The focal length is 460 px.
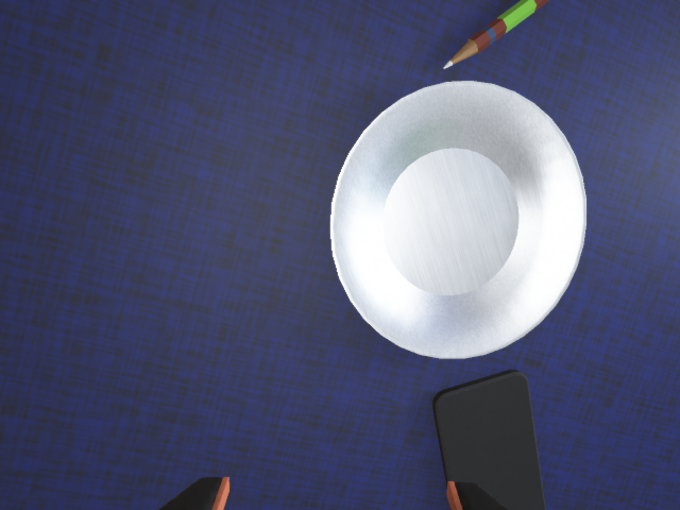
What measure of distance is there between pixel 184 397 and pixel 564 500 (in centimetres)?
28.9

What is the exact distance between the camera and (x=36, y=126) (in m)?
0.241

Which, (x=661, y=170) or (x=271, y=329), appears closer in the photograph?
(x=271, y=329)

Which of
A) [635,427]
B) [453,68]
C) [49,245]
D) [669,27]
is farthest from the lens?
[635,427]

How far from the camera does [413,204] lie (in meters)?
0.286

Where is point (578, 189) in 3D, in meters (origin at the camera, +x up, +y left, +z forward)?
(0.041, -0.150, 0.290)

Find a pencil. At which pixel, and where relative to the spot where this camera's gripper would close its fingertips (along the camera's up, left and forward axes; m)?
(496,29), offset (0.195, -0.095, 0.160)

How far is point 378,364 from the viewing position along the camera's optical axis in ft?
0.982

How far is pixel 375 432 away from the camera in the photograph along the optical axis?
1.001 feet

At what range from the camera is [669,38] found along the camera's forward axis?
0.315 metres

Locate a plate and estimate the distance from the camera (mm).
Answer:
[458,219], 294 mm

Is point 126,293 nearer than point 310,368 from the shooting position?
Yes

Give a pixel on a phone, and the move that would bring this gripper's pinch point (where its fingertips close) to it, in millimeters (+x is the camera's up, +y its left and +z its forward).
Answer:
(491, 438), offset (-67, -104, 198)

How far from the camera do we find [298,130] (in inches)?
10.61

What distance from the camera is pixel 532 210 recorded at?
0.985ft

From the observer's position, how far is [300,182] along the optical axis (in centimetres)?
27.4

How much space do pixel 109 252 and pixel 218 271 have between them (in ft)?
0.195

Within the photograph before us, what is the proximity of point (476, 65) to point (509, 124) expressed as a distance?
4.4 centimetres

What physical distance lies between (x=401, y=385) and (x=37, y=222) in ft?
0.770

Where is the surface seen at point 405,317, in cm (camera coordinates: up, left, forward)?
(-3.8, -4.0, 28.4)
